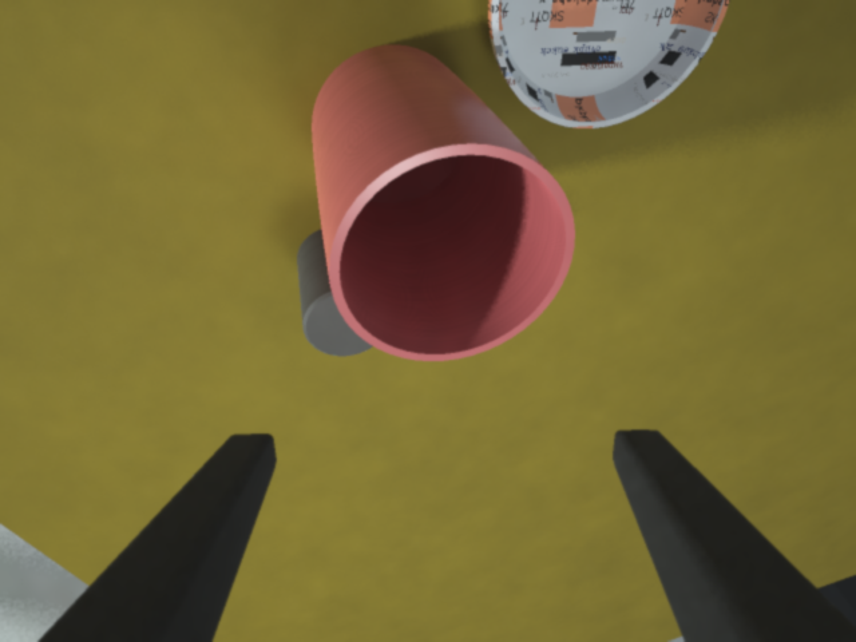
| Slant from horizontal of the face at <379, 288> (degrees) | 89 degrees |
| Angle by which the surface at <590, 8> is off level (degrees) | 0 degrees |
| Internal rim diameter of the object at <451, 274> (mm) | 75 mm |
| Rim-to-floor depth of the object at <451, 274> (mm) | 115 mm |
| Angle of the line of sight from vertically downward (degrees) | 40 degrees |
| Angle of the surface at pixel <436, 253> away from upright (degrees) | 1 degree |
